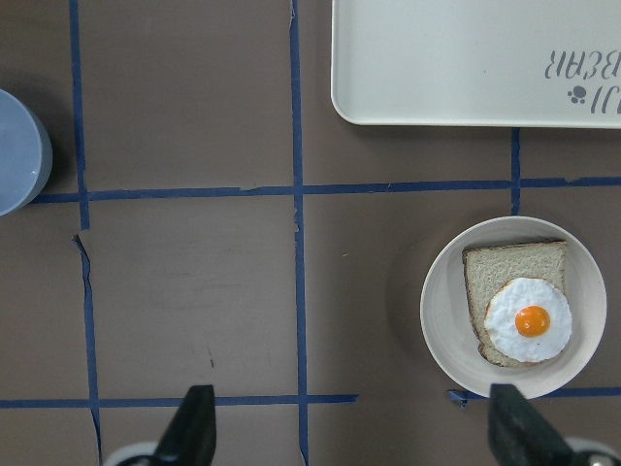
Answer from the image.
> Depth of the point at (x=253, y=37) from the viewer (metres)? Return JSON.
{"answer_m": 0.489}
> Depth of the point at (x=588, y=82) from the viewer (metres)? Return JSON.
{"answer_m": 0.486}
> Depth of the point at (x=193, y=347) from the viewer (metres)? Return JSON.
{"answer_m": 0.512}
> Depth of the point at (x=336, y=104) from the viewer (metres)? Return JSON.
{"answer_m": 0.482}
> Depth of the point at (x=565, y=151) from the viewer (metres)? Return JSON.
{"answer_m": 0.493}
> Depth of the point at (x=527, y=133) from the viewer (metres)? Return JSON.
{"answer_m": 0.492}
